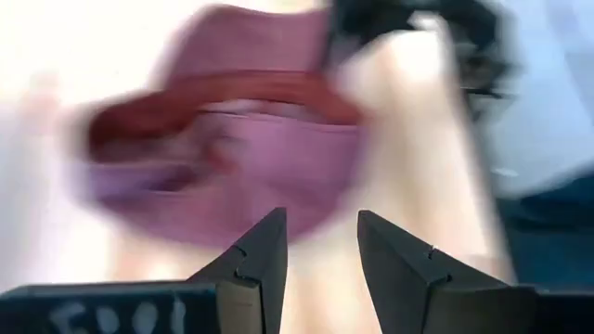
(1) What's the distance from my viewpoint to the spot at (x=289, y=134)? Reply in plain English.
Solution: About 248 mm.
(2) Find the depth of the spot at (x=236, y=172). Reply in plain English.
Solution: Depth: 227 mm.
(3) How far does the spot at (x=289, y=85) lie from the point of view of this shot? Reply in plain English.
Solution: Somewhere near 267 mm.
